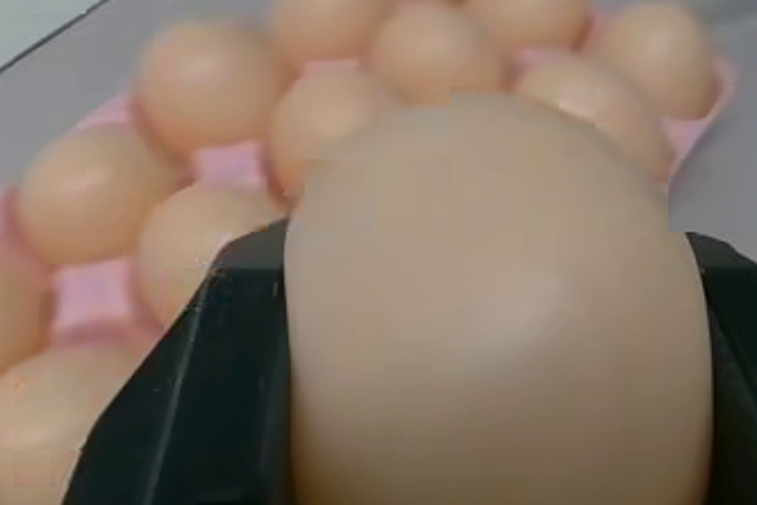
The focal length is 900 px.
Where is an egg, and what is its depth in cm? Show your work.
Location: (496, 303)
Edges: (291, 388), (709, 373)
Apparent size = √((709 - 291)² + (388 - 373)²) = 418 px
Physical size ≈ 3.3 cm
Depth = focal length × physical size / apparent size = 900 × 3.3 / 418 = 7.1 cm
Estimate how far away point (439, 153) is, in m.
0.08
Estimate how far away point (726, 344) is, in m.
0.07
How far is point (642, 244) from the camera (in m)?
0.07
